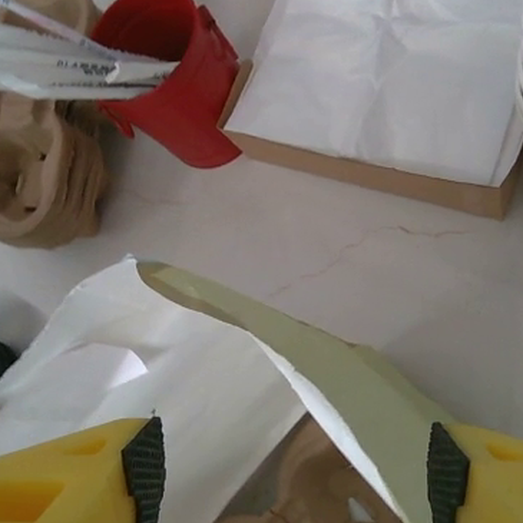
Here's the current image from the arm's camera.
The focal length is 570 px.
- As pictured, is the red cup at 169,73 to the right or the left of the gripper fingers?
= left
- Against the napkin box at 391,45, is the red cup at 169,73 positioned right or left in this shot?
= left
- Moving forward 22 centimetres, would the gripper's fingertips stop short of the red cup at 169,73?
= yep
